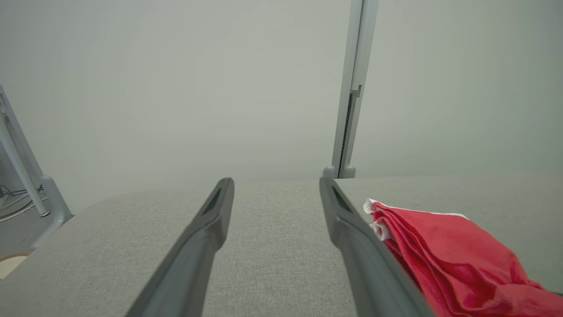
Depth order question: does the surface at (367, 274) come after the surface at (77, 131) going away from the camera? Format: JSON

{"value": false}

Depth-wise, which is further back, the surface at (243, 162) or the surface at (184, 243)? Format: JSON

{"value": "surface at (243, 162)"}

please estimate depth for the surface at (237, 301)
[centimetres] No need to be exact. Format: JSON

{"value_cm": 20}

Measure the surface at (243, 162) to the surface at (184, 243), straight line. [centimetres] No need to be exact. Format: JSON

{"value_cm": 68}

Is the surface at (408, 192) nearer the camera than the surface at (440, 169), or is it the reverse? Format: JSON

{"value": "surface at (408, 192)"}

